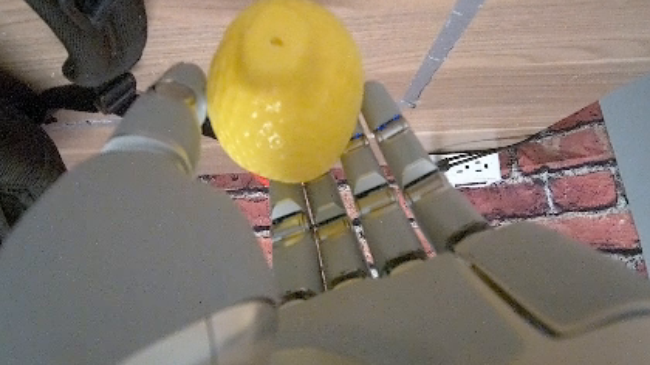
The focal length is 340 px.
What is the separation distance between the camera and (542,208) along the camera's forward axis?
61.6 centimetres

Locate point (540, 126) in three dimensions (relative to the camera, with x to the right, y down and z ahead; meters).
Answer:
(0.283, -0.068, 0.480)

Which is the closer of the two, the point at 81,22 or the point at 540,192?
the point at 81,22

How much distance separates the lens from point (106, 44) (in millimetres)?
180

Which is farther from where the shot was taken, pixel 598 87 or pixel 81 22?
pixel 598 87

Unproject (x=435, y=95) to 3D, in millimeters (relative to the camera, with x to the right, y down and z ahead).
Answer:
(111, -81, 363)

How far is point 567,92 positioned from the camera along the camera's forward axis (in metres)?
0.38

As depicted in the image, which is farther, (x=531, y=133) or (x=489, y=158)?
(x=489, y=158)

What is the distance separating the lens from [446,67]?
0.31 m

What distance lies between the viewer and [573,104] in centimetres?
41.0

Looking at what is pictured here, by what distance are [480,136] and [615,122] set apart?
3.825 feet

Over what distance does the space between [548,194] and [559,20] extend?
437 millimetres

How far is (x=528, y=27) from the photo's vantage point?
0.26 meters

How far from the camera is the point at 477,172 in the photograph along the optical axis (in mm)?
578

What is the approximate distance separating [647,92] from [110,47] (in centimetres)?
172.8

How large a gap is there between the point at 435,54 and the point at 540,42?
3.07 inches

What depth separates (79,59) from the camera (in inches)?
6.74

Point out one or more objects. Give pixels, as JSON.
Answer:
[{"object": "lemon", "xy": [283, 85]}]
